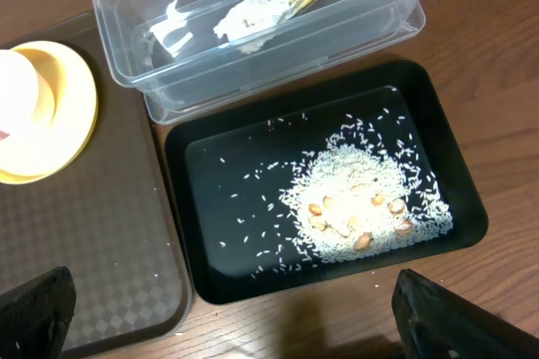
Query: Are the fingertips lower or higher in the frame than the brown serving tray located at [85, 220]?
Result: lower
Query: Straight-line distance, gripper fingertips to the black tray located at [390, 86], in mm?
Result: 328 millimeters
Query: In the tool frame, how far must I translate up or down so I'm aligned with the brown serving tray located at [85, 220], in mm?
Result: down: 130 millimeters
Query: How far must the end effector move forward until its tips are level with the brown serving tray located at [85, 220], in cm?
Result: 24.9 centimeters
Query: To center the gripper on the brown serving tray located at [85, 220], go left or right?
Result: left
